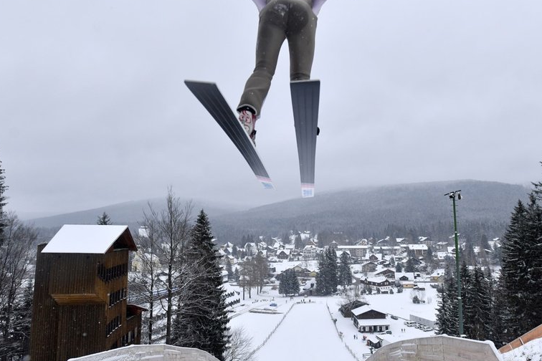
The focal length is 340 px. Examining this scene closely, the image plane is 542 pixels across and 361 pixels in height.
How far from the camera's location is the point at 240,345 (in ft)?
77.5

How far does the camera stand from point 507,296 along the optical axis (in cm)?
2292

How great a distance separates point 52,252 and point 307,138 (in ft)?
41.3

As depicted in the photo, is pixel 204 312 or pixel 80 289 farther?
pixel 204 312

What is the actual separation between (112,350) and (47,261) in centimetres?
1032

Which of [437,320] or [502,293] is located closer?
[502,293]

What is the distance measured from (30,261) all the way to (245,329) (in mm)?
22462

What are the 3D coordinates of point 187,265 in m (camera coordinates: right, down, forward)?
(-3.76, 3.88, 16.04)

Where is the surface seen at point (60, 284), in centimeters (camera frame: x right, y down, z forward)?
(-759, 377, 1313)

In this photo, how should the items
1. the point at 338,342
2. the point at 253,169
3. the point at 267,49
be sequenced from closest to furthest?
the point at 267,49
the point at 253,169
the point at 338,342

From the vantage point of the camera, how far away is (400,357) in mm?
8478

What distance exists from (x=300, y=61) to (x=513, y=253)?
86.4ft

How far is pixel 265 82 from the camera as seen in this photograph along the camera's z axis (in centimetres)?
375

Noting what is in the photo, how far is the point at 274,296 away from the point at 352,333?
42.0 meters

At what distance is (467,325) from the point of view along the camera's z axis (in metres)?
27.1

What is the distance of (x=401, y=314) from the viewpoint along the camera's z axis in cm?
4789

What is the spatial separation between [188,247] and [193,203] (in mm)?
2374

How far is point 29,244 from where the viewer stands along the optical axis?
24.6 meters

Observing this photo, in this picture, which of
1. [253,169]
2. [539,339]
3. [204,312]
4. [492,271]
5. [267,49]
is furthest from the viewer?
[492,271]

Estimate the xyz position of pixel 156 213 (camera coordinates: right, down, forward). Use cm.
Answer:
(-520, 153, 1627)

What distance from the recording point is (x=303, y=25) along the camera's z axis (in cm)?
384

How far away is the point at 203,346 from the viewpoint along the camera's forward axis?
1814 centimetres

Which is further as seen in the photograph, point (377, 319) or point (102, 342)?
point (377, 319)
